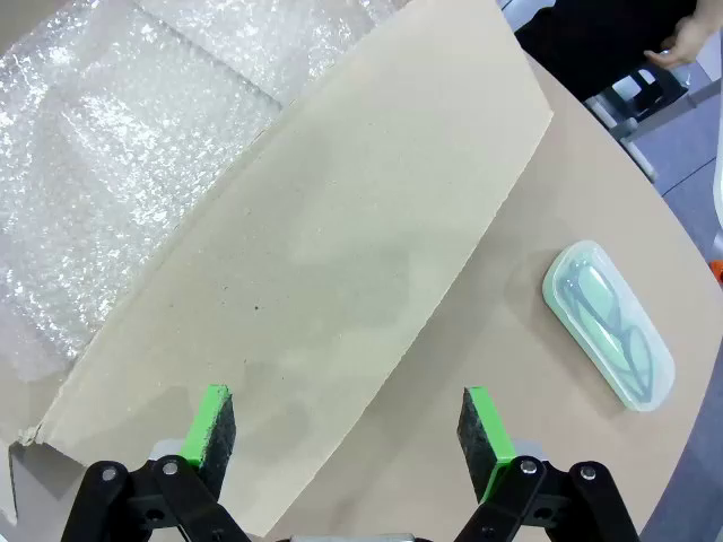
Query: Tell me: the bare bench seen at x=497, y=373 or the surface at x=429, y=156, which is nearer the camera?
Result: The surface at x=429, y=156.
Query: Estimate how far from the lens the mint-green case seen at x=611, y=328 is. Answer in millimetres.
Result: 281 mm.
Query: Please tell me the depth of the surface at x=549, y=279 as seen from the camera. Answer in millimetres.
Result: 274 mm.
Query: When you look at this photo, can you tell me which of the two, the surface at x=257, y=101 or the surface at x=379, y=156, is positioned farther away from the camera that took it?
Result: The surface at x=257, y=101.
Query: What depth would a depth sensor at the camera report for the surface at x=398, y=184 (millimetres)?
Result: 185 mm.
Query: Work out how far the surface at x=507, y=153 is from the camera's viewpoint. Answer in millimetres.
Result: 225 mm.
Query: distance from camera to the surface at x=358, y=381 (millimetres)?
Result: 199 mm.
